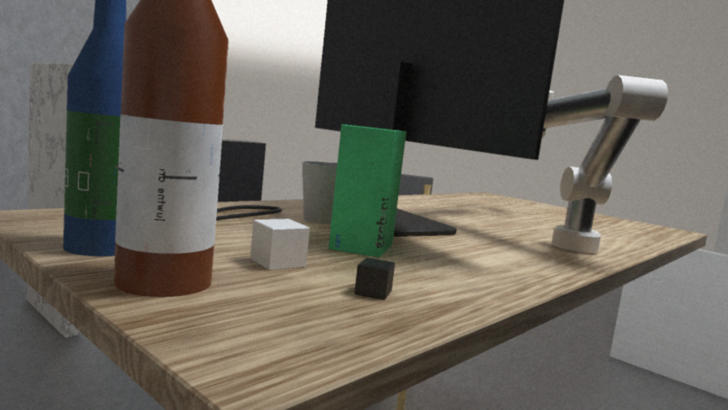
Between the box at (366, 189) and pixel (205, 298), the one that lies farther from the camera is the box at (366, 189).
Along the camera's viewing axis, the block at (279, 244) is 0.582 metres out.
The distance from the monitor at (440, 76) to the cup at (318, 190) is 0.267 metres.
Comparing how far the cup at (318, 190) and pixel (98, 73) are from the camera, the nearer is pixel (98, 73).
Pixel (161, 150) appears at a camera distance of 0.445 metres.
